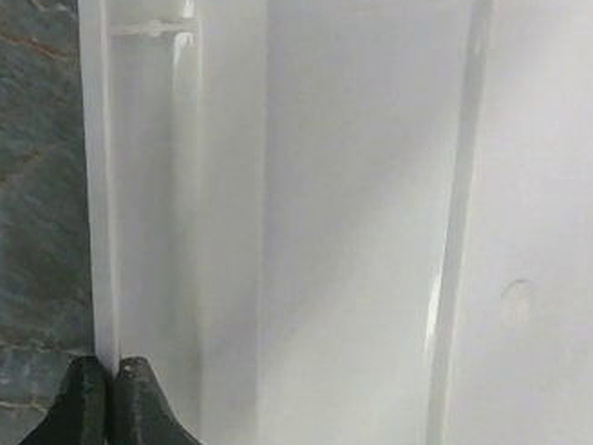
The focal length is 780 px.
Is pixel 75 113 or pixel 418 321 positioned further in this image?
pixel 418 321

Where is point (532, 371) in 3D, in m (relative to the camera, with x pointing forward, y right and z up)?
(0.212, 0.058, -0.038)

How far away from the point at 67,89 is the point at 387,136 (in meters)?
0.07

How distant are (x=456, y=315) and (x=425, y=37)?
6.4cm

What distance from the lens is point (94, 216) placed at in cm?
14.1

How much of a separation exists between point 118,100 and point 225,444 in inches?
3.11

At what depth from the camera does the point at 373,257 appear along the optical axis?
177 mm

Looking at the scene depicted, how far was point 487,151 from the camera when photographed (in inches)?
7.37

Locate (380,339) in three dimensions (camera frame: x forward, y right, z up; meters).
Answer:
(0.184, 0.018, -0.027)

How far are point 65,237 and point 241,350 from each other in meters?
0.04

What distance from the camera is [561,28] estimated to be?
19.0cm

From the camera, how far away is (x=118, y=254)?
0.14m

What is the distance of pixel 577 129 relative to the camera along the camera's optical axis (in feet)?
0.66

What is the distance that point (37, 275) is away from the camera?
143 mm

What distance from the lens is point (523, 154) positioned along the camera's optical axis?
0.633ft

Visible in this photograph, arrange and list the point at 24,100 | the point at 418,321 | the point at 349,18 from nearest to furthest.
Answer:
the point at 24,100 < the point at 349,18 < the point at 418,321

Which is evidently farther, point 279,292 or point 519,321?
point 519,321

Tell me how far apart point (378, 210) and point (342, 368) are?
3.6 cm

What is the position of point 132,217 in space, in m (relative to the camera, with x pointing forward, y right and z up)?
(0.143, -0.030, 0.001)

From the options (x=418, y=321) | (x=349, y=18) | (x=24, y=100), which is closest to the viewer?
(x=24, y=100)

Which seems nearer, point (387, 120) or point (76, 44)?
point (76, 44)

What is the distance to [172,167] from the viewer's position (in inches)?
5.78

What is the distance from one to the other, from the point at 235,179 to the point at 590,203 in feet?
0.32
